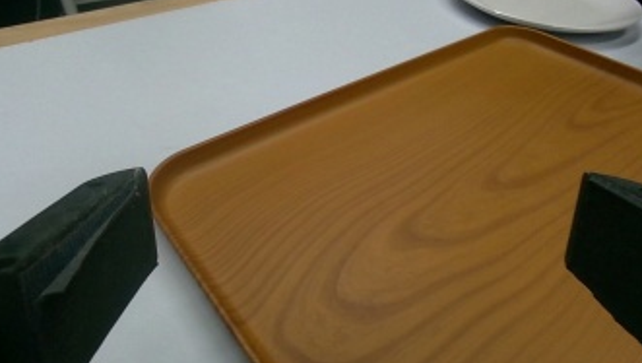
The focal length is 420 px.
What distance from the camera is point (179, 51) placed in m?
0.364

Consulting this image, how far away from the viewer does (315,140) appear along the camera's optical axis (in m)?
0.275

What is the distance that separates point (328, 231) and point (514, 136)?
15.7 centimetres

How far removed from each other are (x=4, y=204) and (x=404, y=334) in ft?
0.716

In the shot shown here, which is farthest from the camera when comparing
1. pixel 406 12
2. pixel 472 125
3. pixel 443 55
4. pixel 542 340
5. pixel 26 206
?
pixel 406 12

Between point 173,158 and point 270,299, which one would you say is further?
point 173,158

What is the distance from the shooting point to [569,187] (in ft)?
0.830

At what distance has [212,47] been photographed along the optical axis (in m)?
0.371

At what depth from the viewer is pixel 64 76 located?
0.326 m

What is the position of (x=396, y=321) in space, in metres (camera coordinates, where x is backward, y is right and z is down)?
(-0.185, 0.033, 0.060)

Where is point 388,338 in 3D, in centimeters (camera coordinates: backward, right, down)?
(-17.9, 2.8, 6.6)

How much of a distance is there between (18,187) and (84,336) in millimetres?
220

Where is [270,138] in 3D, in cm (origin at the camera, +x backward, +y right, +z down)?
(-27.4, -3.3, -2.8)

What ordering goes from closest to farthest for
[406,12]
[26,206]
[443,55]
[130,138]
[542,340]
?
[542,340]
[26,206]
[130,138]
[443,55]
[406,12]

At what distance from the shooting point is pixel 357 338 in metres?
0.178

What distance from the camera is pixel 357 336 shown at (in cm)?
17.9

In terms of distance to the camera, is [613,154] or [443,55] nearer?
[613,154]

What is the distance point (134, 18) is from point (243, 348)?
410 mm

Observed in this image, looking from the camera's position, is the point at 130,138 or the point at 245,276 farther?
the point at 130,138

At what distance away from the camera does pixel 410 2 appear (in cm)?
47.5

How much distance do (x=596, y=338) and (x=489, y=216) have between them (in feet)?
0.243

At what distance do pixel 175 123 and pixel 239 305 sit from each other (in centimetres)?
15.2

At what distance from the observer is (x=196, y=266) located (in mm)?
200
